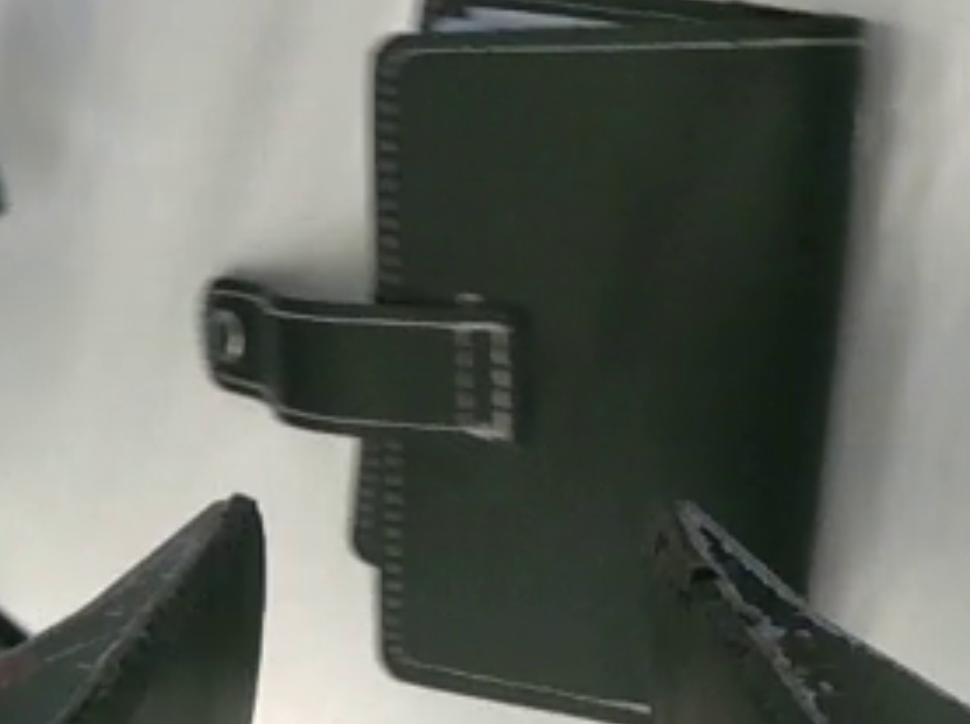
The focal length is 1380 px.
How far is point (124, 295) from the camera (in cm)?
27.2
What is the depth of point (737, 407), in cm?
19.6
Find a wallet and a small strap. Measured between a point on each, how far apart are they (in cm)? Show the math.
Wallet: at (593, 341), depth ≈ 20.3 cm
Small strap: at (351, 368), depth ≈ 22.2 cm
Difference in the image plane ≈ 3.8 cm
Depth difference = 22.2 - 20.3 = 1.9 cm
Straight-line distance = sqrt(difference in the image plane^2 + depth difference^2) = sqrt(3.8^2 + 1.9^2) = 4.2 cm
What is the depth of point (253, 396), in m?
0.257
